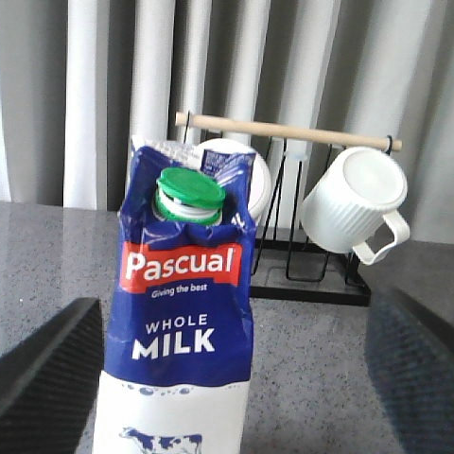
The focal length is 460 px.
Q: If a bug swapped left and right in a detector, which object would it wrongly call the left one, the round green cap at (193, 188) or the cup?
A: the cup
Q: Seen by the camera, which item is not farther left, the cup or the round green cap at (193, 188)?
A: the cup
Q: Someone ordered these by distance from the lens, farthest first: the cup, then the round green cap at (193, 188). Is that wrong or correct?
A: correct
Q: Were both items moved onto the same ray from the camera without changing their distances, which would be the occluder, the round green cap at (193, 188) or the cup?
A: the round green cap
